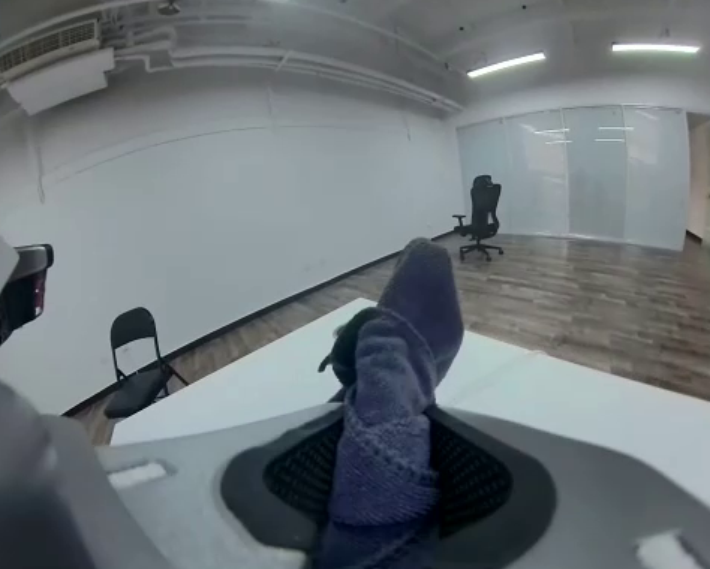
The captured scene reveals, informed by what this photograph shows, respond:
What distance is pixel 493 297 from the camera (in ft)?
5.67

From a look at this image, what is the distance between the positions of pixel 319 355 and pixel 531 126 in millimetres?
4504

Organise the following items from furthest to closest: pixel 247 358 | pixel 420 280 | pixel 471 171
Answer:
pixel 471 171 → pixel 247 358 → pixel 420 280

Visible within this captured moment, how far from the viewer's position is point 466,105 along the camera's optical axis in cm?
327.2

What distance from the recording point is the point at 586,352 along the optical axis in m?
0.88

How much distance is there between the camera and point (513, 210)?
3360 mm

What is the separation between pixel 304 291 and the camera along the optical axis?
282.8 cm

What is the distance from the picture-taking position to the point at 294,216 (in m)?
2.60

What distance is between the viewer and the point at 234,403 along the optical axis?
0.29 m

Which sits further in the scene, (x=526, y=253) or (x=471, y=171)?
(x=471, y=171)

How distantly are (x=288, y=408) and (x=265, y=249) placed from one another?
2462 millimetres

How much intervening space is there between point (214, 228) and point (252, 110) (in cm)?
134.1

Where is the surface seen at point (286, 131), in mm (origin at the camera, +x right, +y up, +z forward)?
(-821, 1751, 2341)

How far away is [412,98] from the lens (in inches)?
113.69

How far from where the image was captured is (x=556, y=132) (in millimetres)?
2309

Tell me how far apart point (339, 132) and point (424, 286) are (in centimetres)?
325.0

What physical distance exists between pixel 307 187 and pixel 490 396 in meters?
2.82

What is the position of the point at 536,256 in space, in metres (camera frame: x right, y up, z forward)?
(2.268, 0.383, 2.302)

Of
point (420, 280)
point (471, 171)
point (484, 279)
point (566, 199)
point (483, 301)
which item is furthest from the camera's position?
point (471, 171)

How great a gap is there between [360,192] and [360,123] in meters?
0.98

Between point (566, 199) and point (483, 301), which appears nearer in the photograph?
point (483, 301)

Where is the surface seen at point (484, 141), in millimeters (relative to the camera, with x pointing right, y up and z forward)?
(2238, 2643, 3316)

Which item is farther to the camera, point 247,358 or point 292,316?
point 292,316
